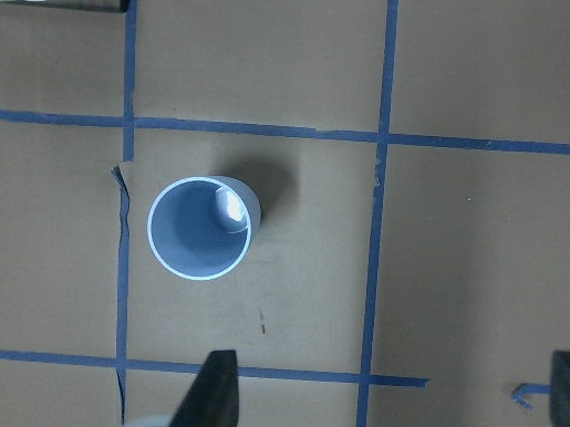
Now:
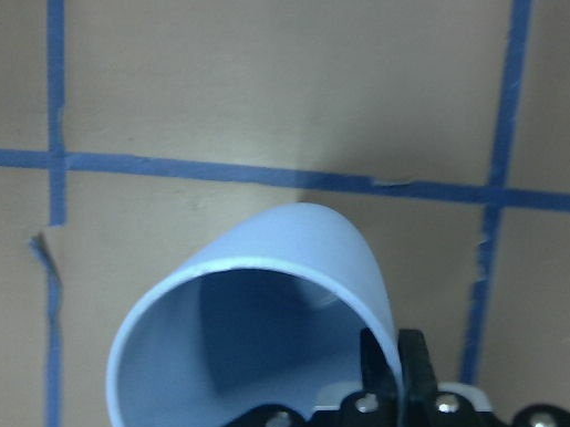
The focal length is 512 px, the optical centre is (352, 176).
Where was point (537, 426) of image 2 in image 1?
on the gripper
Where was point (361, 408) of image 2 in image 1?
on the gripper
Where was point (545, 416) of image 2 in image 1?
on the gripper
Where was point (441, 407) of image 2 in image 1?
on the gripper
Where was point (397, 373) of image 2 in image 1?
on the gripper
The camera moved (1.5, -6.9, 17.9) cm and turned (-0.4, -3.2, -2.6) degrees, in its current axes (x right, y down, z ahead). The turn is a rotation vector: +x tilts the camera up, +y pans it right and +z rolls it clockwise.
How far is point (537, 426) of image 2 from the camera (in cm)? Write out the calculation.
In image 1: it moves with the camera, so can't triangulate
Estimated depth ≈ 10.3 cm
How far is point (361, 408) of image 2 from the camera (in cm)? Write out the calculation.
In image 1: it moves with the camera, so can't triangulate
Estimated depth ≈ 11.1 cm
